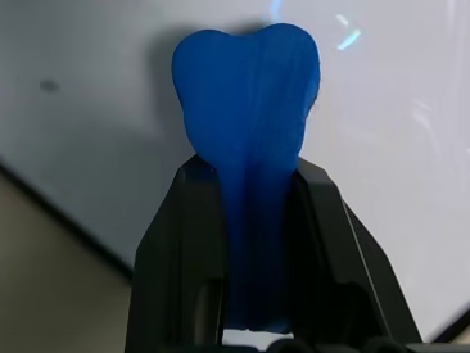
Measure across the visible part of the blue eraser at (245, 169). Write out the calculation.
True size ≈ 6.9 cm
Endpoints: (245, 35), (245, 329)
Size in the image = 329 − 35 = 294 px
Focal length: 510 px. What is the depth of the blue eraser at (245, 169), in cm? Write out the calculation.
Distance from the camera = focal length × true size ÷ size in the image = 510 × 6.9 ÷ 294 = 12.0 cm
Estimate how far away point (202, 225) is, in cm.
9.4
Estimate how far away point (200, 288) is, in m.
0.08
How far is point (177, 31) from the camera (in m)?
0.16
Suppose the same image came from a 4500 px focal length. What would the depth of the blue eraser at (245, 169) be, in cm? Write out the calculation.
Distance from the camera = focal length × true size ÷ size in the image = 4500 × 6.9 ÷ 294 = 105.6 cm
